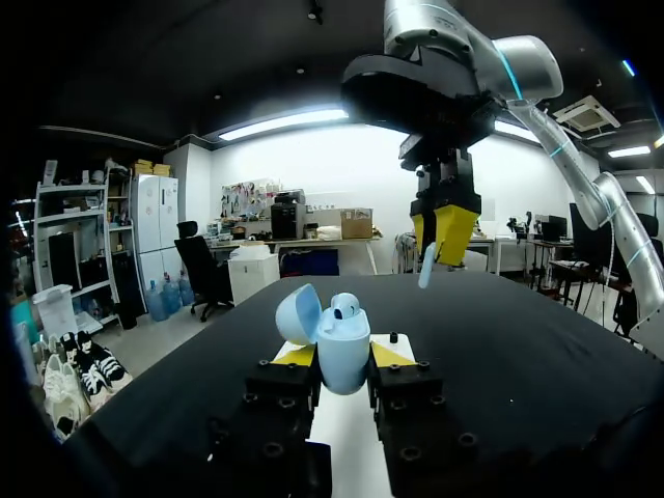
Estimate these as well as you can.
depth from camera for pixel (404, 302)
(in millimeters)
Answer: Roughly 421 millimeters from the viewpoint.
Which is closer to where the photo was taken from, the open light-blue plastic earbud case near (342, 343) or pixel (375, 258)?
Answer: The open light-blue plastic earbud case near (342, 343).
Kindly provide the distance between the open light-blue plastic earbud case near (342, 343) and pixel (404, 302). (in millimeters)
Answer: Straight line: 360 millimeters.
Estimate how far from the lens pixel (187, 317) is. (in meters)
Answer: 2.043 meters from the camera.
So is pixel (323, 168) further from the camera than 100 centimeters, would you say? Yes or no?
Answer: yes
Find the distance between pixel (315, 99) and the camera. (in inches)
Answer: It's roughly 95.1 inches from the lens.
